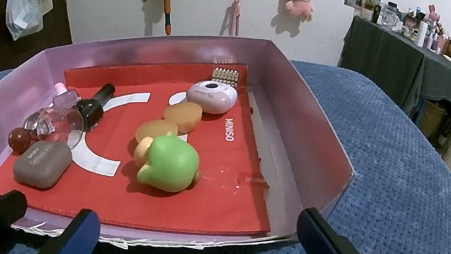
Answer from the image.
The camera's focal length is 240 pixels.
1. Is the lilac round case near (217, 97) less wide than 9 centimeters? Reply YES or NO.
YES.
2. Determine if the lilac round case near (217, 97) sits right or left of the red ball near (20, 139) in the picture.
Right.
3. If you start at the lilac round case near (217, 97) and move toward the red ball in the picture, do you go down or up?
Down.
